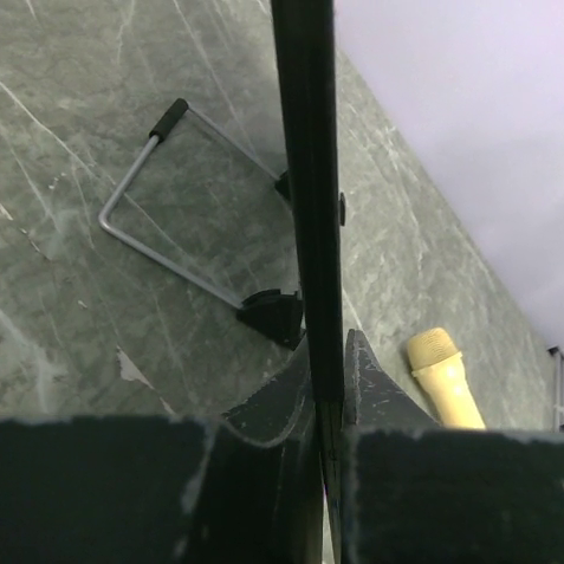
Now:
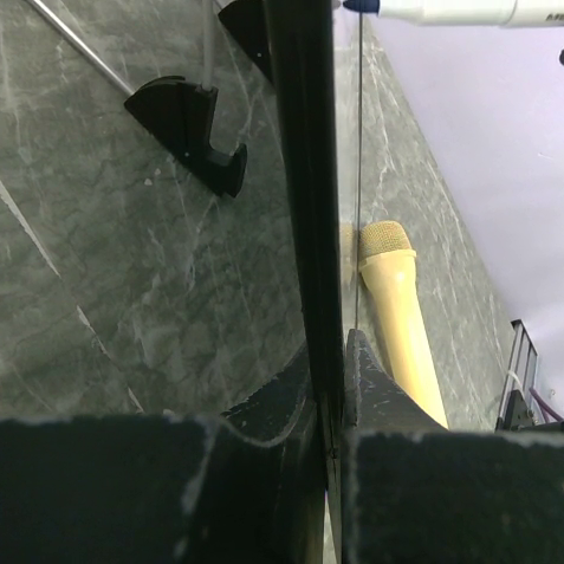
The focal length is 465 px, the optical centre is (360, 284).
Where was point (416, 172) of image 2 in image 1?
[445, 241]
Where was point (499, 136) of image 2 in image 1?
[514, 187]
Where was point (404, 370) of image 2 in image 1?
hidden
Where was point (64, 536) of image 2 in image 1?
on the gripper
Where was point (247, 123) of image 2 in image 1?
hidden
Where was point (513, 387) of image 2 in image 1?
[562, 421]
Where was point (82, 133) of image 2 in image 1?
[219, 356]
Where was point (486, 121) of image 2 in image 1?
[499, 175]
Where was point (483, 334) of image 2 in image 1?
[527, 378]
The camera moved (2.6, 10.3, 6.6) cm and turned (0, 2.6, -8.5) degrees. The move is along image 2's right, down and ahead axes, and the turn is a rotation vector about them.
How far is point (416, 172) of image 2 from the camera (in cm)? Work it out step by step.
Same point in image 1: (445, 241)
Lens distortion: small
Without the rotation = (445, 241) rotated by (0, -2.6, 8.5) degrees = (429, 253)
Shift in y = 253 − 172 = 81 px
Pixels from centre = 253 − 284 = -31 px
Depth = (focal length × move down − pixels from centre × move ahead) / shift = (465 × 10.3 − (-31) × 6.6) / 81 = (4789.5 − (-204.6)) / 81 = 4994.1 / 81 = 61.7 cm
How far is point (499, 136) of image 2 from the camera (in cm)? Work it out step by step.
Same point in image 1: (514, 187)
Lens distortion: small
Without the rotation = (514, 187) rotated by (0, -2.6, 8.5) degrees = (503, 210)
Shift in y = 210 − 136 = 74 px
Pixels from centre = 210 − 284 = -74 px
Depth = (focal length × move down − pixels from centre × move ahead) / shift = (465 × 10.3 − (-74) × 6.6) / 74 = (4789.5 − (-488.4)) / 74 = 5277.9 / 74 = 71.3 cm
